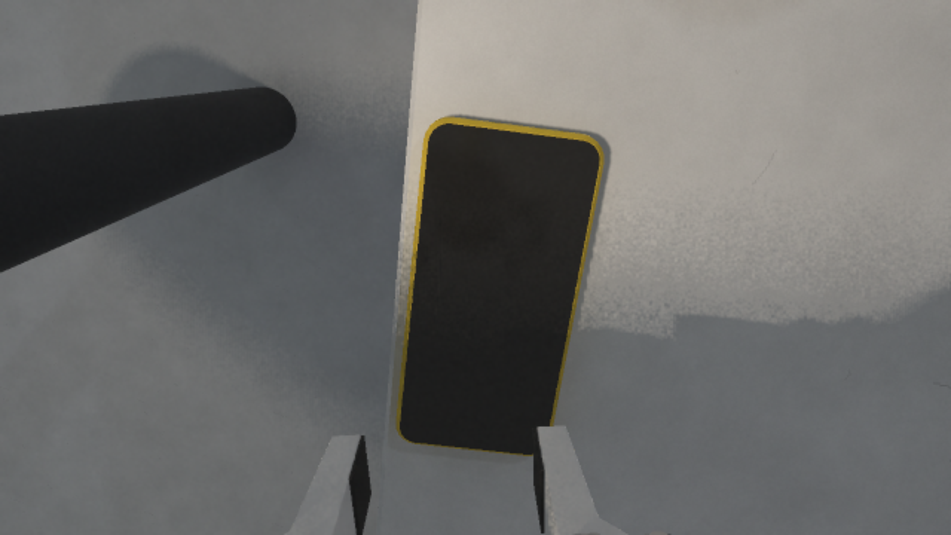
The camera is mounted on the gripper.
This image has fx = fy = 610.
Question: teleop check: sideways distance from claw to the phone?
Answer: Right: 16 mm

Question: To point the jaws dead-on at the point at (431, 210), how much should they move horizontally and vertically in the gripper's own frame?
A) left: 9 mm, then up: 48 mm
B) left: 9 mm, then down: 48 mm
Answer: A

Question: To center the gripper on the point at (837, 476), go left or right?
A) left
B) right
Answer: B

